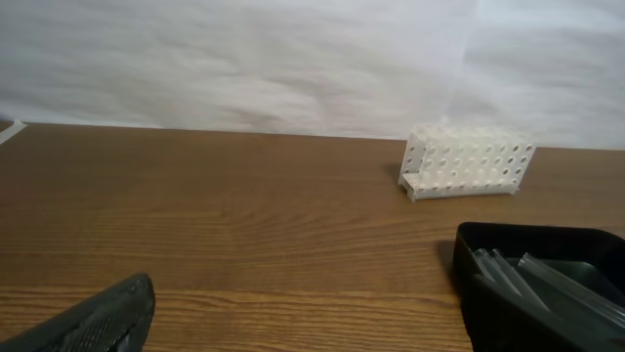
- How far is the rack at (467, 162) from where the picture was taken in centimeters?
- 44.4 cm
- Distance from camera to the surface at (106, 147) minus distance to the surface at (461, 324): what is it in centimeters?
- 26.1 cm
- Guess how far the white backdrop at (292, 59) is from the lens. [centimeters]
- 56.3 cm
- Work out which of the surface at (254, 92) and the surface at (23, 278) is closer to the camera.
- the surface at (23, 278)
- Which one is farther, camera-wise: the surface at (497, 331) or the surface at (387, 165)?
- the surface at (387, 165)
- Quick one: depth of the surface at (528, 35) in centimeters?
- 54.6 cm
